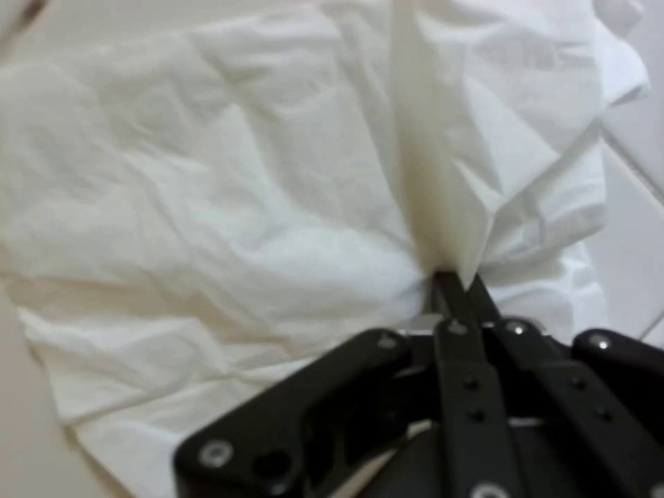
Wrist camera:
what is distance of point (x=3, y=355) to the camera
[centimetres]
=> 16.3
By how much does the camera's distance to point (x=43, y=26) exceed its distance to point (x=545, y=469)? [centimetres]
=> 5.6
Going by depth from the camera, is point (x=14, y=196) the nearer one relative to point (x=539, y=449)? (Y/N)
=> N
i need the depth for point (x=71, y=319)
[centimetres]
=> 16.1
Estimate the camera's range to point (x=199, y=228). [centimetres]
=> 15.4
